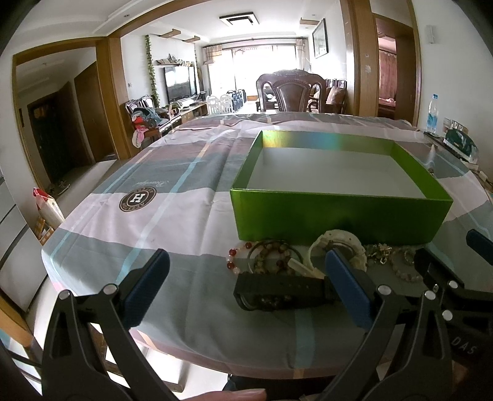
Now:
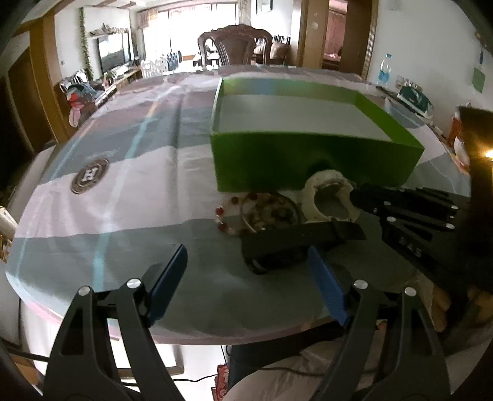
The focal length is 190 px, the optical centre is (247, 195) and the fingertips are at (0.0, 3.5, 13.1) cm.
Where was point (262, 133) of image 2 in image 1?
[280, 192]
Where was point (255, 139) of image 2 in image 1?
[272, 196]
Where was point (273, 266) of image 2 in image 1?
[259, 307]
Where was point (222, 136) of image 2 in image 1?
[240, 192]
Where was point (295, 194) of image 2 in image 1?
[306, 248]
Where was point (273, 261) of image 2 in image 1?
[258, 302]
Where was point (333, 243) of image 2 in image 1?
[320, 300]
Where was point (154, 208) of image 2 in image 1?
[182, 239]
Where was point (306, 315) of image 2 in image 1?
[278, 360]
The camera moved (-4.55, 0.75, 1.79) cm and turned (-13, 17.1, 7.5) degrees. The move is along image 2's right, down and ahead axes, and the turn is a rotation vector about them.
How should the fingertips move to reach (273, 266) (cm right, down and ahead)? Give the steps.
In image 1: (259, 307)
Lens distortion: large, but it has little effect on this depth
With the camera's turn undone = (259, 307) rotated by (13, -17.1, -7.5) degrees = (214, 257)
Shift in x = 214 - 273 = -59 px
Pixels from centre = 214 - 247 = -33 px
Depth = (focal length * move right - pixels from centre * move ahead) / shift = (190 * (-4.55) - (-33) * 1.79) / (-59) = (-864.5 - (-59.07)) / (-59) = -805.43 / (-59) = 13.7 cm
Right of the camera ~ 2.0 cm
Down from the camera ~ 5.4 cm
Offset = (right, down, depth) - fingertips = (2.0, 5.4, 13.7) - (0.0, 3.5, 13.1) = (2.0, 1.9, 0.6) cm
If I closed now, would that point be between the fingertips? no
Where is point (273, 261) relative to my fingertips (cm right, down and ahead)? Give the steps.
In image 1: (258, 302)
Lens distortion: large, but it has little effect on this depth
With the camera's turn undone = (258, 302) rotated by (13, -17.1, -7.5) degrees = (212, 253)
Shift in x = 212 - 273 = -61 px
Pixels from centre = 212 - 247 = -35 px
Depth = (focal length * move right - pixels from centre * move ahead) / shift = (190 * (-4.55) - (-35) * 1.79) / (-61) = (-864.5 - (-62.65)) / (-61) = -801.85 / (-61) = 13.1 cm
Right of the camera ~ 1.9 cm
Down from the camera ~ 4.8 cm
Offset = (right, down, depth) - fingertips = (1.9, 4.8, 13.1) - (0.0, 3.5, 13.1) = (1.9, 1.3, 0.0) cm
If I closed now, would that point be between the fingertips? maybe
